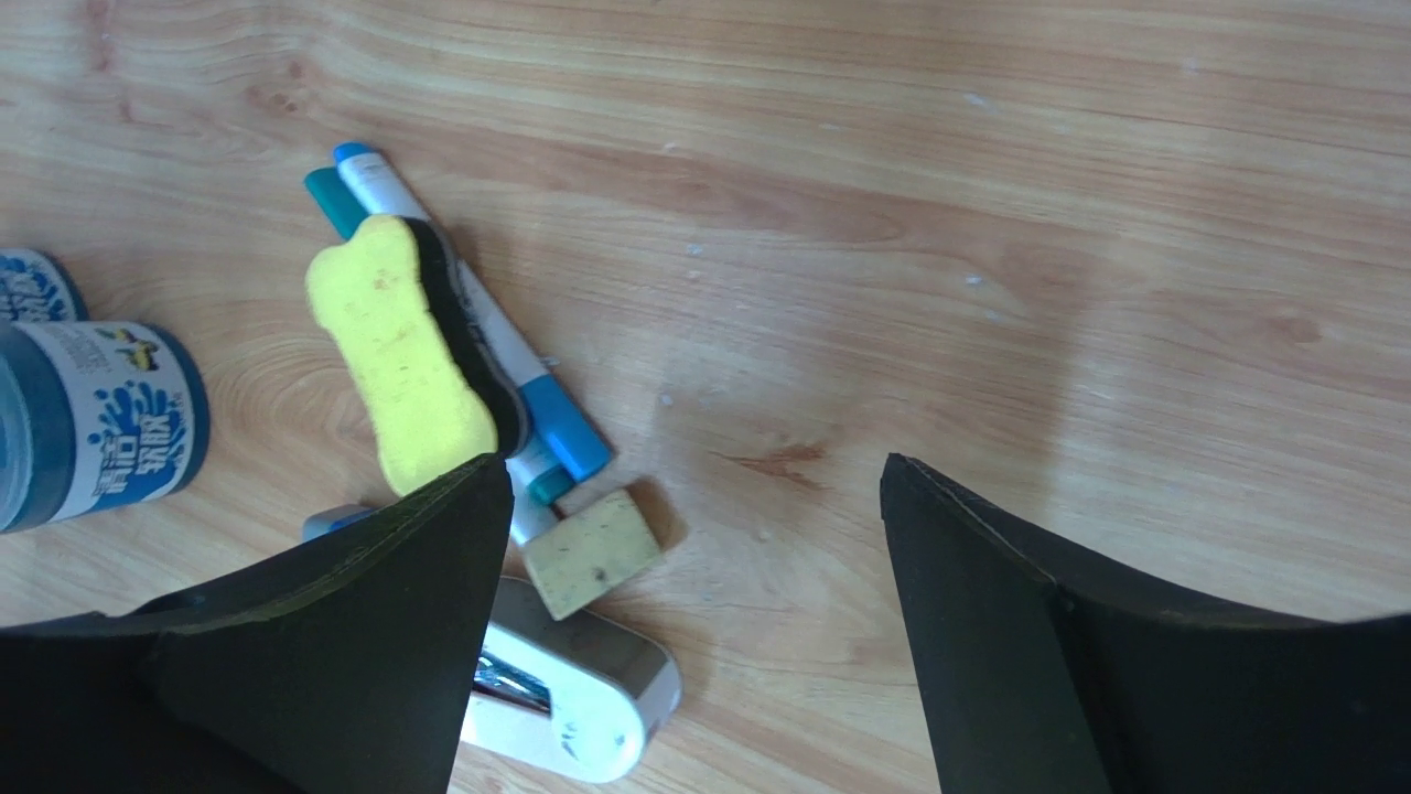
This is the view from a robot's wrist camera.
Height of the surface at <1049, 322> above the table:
0 mm.
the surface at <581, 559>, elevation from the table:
20 mm.
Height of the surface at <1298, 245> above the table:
0 mm.
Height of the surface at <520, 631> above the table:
24 mm.
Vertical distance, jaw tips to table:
40 mm.
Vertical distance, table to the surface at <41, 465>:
50 mm.
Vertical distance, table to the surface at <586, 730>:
27 mm.
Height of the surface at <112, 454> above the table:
32 mm.
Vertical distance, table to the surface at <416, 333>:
30 mm.
